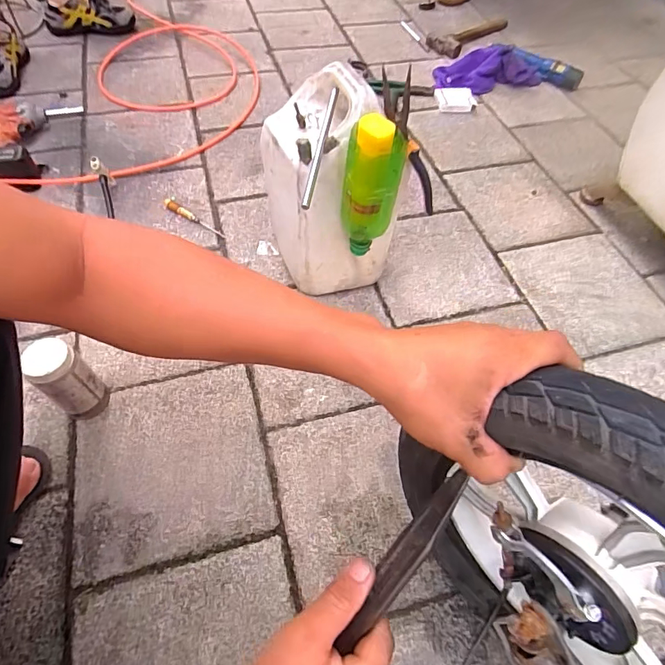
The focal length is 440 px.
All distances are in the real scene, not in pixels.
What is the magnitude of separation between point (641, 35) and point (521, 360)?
150.6 cm

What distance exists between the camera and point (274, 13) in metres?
1.396

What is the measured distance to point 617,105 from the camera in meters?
1.147

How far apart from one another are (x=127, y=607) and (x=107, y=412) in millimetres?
246

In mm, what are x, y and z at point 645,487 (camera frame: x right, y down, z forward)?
(162, 80, 232)

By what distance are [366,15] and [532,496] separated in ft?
4.893

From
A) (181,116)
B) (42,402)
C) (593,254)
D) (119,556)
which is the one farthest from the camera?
(181,116)

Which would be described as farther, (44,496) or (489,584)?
(44,496)

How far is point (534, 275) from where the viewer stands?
2.650ft

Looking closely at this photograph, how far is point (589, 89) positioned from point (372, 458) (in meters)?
1.181

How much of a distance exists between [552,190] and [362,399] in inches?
25.85

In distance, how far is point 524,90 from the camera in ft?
3.775

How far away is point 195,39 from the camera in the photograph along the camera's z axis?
1162 mm

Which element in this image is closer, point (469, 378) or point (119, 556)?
point (469, 378)

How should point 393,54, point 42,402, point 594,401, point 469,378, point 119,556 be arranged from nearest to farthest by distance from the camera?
1. point 594,401
2. point 469,378
3. point 119,556
4. point 42,402
5. point 393,54

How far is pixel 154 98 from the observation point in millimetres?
1086

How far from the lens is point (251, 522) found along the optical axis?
0.560 metres

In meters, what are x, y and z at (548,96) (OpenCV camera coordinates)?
(0.565, -0.618, 1.142)

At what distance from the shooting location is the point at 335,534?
0.555 meters

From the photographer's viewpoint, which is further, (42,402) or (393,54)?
(393,54)

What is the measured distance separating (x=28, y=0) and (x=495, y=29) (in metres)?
1.363

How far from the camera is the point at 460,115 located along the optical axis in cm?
107.6

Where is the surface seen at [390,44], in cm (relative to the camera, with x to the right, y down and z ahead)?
(16.9, -85.1, 127.5)
